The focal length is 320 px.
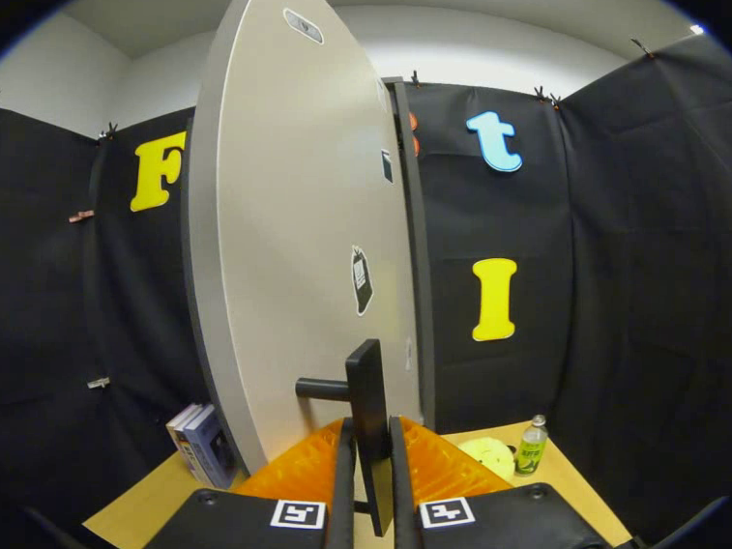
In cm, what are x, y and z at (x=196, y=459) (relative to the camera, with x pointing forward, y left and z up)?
(56.3, 41.8, -51.1)

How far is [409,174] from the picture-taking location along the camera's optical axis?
0.428m

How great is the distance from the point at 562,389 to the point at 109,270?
178.6 centimetres

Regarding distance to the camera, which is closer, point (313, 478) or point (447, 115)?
point (313, 478)

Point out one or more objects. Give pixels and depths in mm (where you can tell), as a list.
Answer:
- shoe cabinet door (303,244)
- door handle (367,408)
- small bottle (531,445): 534 mm
- wooden table (578,485): 435 mm

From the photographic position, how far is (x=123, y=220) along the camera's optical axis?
87.7cm

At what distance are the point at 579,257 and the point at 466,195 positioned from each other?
19.45 inches

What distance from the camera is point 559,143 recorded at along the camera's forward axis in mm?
953

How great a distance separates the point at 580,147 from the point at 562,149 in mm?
89

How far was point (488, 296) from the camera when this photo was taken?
0.968 metres

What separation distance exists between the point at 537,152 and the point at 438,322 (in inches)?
31.10

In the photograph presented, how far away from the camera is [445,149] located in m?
0.932

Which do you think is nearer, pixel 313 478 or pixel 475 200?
pixel 313 478

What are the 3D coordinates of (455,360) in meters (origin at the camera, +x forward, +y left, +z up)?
(0.976, -0.295, -0.321)

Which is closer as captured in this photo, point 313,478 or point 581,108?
point 313,478

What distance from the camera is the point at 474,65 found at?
944mm

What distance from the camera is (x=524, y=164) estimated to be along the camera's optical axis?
0.952 metres

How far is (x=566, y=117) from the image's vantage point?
2.977ft
